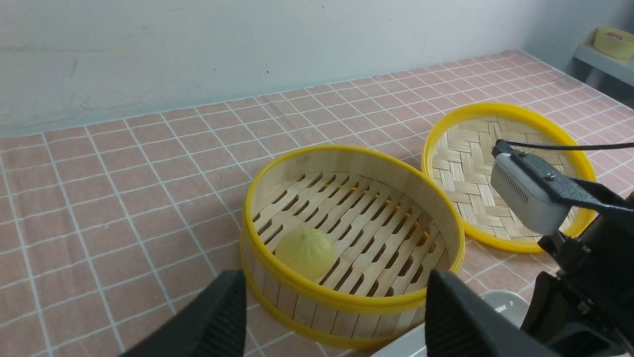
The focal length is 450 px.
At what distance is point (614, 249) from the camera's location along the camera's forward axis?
0.274m

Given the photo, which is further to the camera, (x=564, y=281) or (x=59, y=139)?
(x=59, y=139)

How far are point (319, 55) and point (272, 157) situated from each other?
275 millimetres

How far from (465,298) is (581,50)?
1.298 meters

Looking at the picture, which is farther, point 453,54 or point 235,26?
point 453,54

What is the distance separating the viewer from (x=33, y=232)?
0.415m

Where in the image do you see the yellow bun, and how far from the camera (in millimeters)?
(305, 245), 397 millimeters

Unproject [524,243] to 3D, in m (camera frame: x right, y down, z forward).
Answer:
(0.229, 0.066, 0.503)

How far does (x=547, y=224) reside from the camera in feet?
0.883

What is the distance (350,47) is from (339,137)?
238mm

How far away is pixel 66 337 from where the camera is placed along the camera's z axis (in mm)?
347

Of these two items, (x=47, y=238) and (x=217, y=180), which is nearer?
(x=47, y=238)

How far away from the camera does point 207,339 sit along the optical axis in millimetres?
91

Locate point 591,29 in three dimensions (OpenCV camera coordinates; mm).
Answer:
(692, -393, 1144)

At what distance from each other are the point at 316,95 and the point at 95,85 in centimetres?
30.8

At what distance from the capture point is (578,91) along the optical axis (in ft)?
2.903

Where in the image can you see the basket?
(307,293)

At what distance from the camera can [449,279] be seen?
109 mm

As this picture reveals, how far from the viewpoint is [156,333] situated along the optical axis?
0.274 feet
